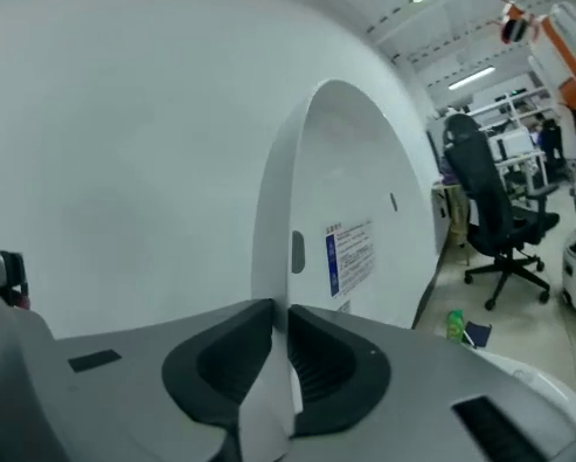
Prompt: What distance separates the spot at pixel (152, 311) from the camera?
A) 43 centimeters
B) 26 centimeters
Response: B

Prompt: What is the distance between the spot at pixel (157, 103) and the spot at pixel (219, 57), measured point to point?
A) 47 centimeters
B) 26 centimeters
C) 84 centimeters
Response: B

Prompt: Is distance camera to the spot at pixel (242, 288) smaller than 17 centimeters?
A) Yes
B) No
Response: B

